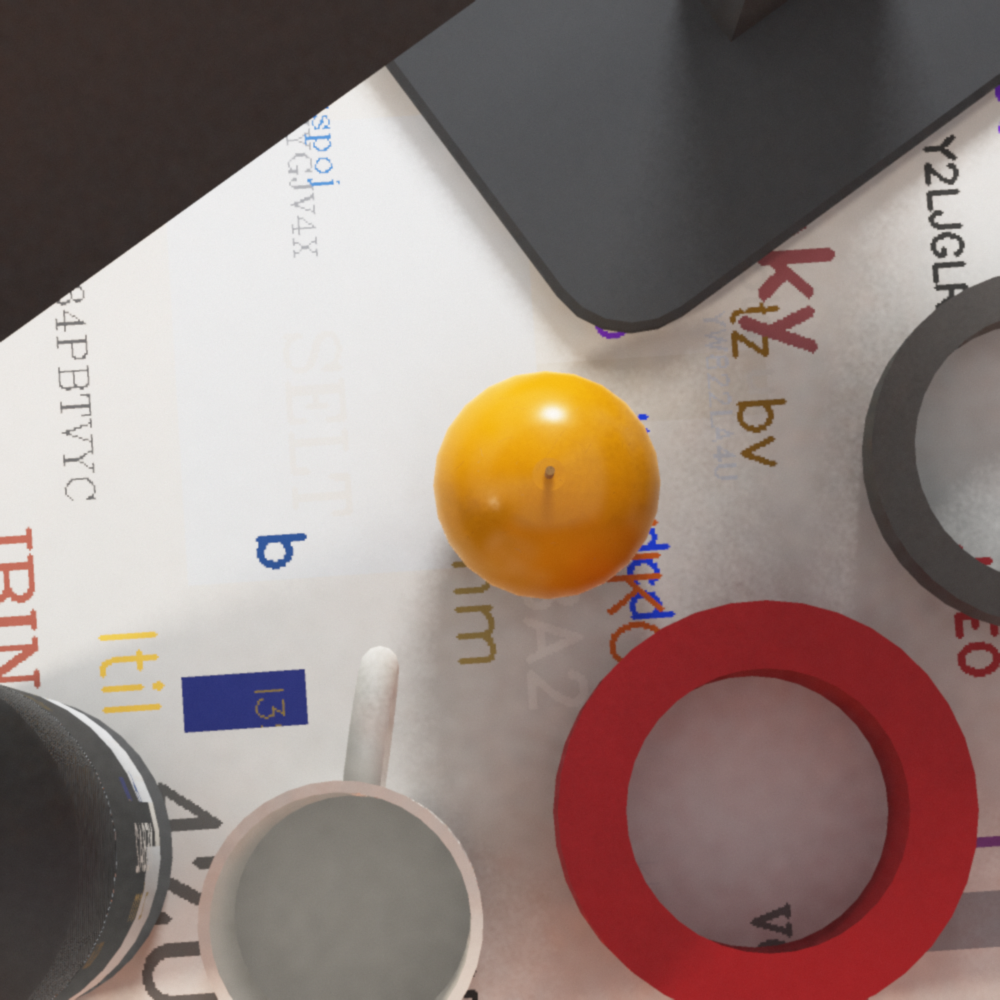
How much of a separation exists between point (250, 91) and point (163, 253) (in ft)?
0.699

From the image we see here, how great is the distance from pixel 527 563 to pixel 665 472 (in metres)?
0.070

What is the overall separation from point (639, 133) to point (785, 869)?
0.212 meters

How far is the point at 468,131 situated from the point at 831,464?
0.459 feet

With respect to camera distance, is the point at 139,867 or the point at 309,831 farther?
the point at 309,831

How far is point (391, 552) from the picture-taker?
96.2 cm

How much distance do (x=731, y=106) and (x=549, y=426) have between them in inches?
4.71

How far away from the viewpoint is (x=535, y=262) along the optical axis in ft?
3.156

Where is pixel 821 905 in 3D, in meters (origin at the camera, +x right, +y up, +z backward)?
(0.090, -0.114, -0.954)

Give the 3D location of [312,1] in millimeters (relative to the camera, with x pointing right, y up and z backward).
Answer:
(-40, 106, -725)

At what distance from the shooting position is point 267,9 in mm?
706

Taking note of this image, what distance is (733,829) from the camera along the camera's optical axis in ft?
3.135

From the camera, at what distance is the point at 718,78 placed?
966 millimetres

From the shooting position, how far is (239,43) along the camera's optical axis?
28.20 inches

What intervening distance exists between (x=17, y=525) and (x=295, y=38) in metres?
0.259

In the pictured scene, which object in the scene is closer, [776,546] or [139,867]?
[139,867]

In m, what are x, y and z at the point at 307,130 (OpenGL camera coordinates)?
(-0.055, 0.106, -0.973)

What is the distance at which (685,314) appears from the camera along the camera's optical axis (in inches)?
38.08

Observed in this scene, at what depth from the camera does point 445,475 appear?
92.1cm

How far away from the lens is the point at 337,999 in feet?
3.103
